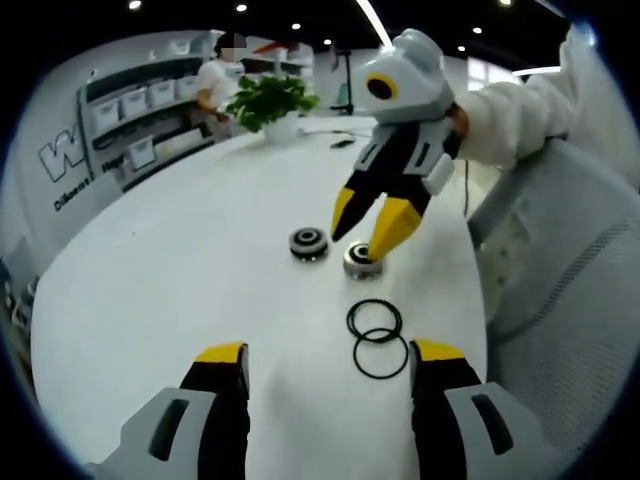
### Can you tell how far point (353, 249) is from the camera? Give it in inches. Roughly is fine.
The depth is 9 in.

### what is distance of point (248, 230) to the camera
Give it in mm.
Roughly 288 mm from the viewpoint.

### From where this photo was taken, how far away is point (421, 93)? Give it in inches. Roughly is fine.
It's about 5 in away.

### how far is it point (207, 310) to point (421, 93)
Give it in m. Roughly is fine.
It comes to 0.27 m.

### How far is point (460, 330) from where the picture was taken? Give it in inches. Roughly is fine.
6 in, roughly.

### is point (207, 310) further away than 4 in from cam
Yes.

